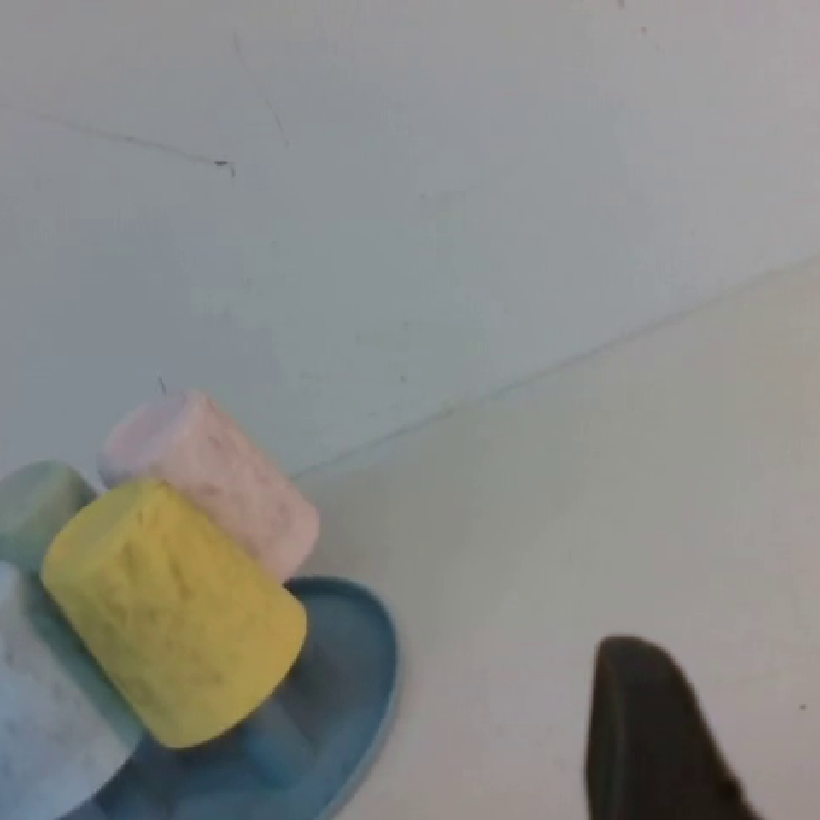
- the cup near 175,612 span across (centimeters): 6.8
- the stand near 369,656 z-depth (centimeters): 47.0
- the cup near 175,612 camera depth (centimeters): 37.7
